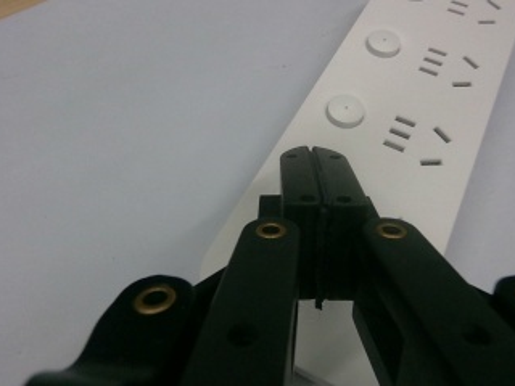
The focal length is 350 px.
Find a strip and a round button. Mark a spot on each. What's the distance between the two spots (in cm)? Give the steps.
Strip: at (419, 105), depth: about 13.8 cm
Round button: at (345, 110), depth: about 13.5 cm
Gap across the image: about 3.0 cm
Depth gap = 13.8 - 13.5 = 0.3 cm
Straight-line distance = sqrt(gap across the image^2 + depth gap^2) = sqrt(3.0^2 + 0.3^2) = 3.0 cm
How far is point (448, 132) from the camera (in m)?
0.13
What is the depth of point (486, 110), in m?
0.14
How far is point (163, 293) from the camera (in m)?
0.06
